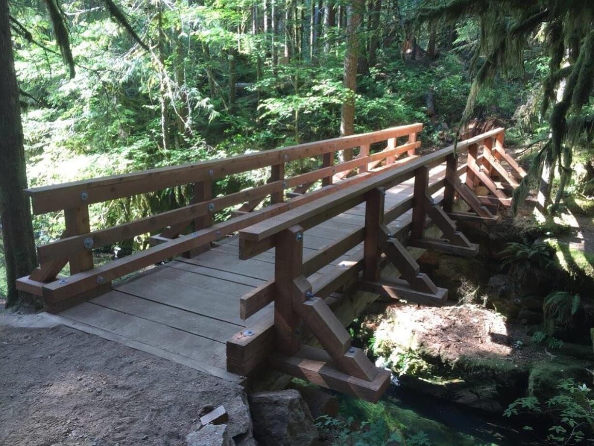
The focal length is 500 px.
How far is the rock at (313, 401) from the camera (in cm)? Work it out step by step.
Edge pixels: (288, 385), (338, 410)
True size ≈ 41.6 cm
Apparent size = √((338 − 288)² + (410 − 385)²) = 56 px
Distance = focal length × true size ÷ apparent size = 500 × 41.6 ÷ 56 = 371.4 cm
